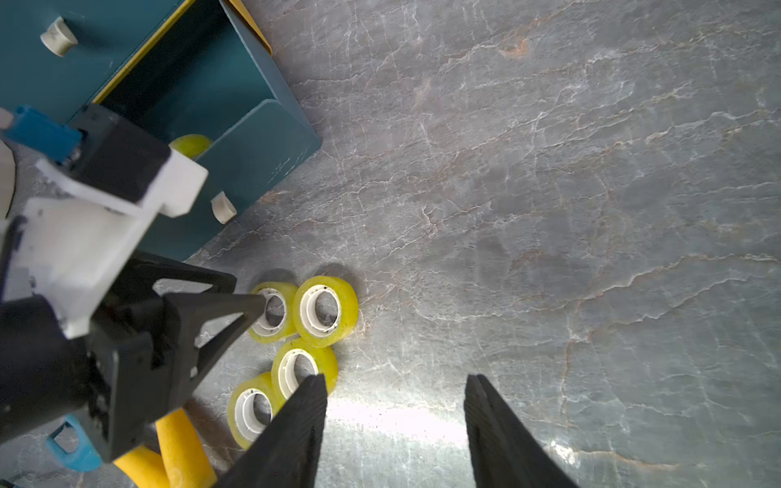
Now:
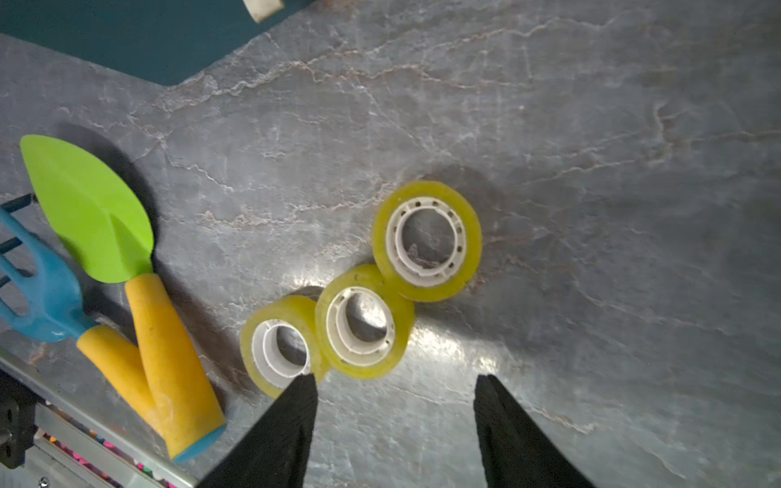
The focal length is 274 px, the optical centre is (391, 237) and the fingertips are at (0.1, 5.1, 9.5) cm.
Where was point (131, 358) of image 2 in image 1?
[153, 461]
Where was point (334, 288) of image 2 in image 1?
[280, 356]
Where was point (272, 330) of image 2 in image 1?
[248, 400]
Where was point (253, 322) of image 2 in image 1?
[234, 396]
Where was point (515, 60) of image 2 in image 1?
[355, 204]
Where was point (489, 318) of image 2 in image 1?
[378, 348]
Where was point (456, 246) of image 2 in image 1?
[341, 308]
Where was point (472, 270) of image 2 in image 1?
[355, 320]
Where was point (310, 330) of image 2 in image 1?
[269, 389]
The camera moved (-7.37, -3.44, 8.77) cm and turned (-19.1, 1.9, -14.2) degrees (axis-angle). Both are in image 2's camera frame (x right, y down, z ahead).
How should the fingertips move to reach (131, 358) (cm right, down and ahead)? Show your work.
Same point in image 1: (153, 461)
Lens distortion: small, but non-square pixels can throw off triangulation
Depth by eye ≈ 17.3 cm
Right of the camera ≈ -16.5 cm
Down from the camera ≈ 7.1 cm
From the fingertips = (right, down, depth) − fingertips = (-16.5, 7.1, 17.3) − (0.1, 5.1, 9.5) = (-16.6, 2.0, 7.8) cm
If I closed now, would that point be between the fingertips? no
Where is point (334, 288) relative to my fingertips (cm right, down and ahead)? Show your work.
Same point in image 1: (280, 356)
Lens distortion: small
With the camera's turn undone = (280, 356) rotated by (19.1, -1.9, 14.2) degrees = (263, 230)
Shift in x = 263 − 334 = -71 px
Pixels from centre = 263 − 391 = -128 px
Depth = (focal length × move right − pixels from centre × move ahead) / shift = (274 × (-7.37) − (-128) × 8.77) / (-71) = (-2019.38 − (-1122.56)) / (-71) = -896.82 / (-71) = 12.6 cm
Right of the camera ≈ -2.6 cm
Down from the camera ≈ 2.2 cm
From the fingertips = (right, down, depth) − fingertips = (-2.6, 2.2, 12.6) − (0.1, 5.1, 9.5) = (-2.7, -2.9, 3.1) cm
If I closed now, would that point be between the fingertips? no
